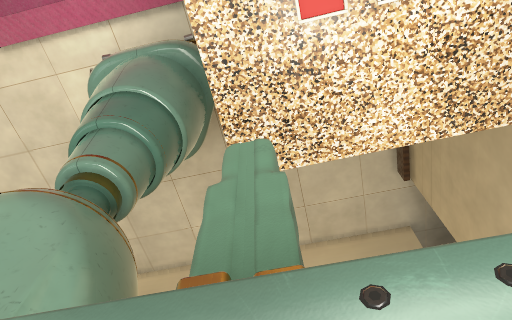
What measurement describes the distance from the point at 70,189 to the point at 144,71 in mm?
461

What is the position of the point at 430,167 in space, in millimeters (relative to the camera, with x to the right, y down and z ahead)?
(671, 29, 1379)

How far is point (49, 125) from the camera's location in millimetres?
1602

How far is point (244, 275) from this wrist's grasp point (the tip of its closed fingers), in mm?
73

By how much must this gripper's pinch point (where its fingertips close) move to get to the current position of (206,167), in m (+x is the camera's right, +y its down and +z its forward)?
(-0.234, 0.035, 1.556)

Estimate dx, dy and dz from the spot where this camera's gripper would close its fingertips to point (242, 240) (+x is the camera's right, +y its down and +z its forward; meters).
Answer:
(-0.002, 0.021, -0.058)

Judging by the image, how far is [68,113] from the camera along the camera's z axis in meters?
1.57

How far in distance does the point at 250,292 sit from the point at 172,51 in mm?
1231

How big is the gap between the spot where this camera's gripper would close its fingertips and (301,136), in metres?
0.50

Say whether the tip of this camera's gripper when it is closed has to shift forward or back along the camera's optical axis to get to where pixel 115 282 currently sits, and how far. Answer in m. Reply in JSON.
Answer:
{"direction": "forward", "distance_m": 0.320}

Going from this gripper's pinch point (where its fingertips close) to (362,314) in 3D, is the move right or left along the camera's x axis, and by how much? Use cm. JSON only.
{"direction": "right", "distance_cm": 1.8}

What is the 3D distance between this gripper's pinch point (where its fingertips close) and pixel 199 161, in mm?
1563

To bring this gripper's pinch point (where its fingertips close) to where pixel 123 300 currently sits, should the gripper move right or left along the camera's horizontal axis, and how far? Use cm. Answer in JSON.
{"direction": "left", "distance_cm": 2.4}

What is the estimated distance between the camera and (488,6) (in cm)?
54.2

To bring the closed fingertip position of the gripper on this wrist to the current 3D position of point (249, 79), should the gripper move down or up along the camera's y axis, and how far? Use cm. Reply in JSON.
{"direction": "up", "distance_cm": 13.4}

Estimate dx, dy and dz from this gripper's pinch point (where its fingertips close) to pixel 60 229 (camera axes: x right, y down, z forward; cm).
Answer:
(-25.4, 9.0, 31.7)

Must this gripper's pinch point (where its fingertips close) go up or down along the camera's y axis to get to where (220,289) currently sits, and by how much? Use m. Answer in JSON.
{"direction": "down", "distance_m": 0.023}

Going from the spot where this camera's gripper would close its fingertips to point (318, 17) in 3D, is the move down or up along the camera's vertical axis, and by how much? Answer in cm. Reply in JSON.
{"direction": "up", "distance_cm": 21.6}

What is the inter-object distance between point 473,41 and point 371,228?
145.8 cm

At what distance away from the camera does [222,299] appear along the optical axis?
0.206 feet
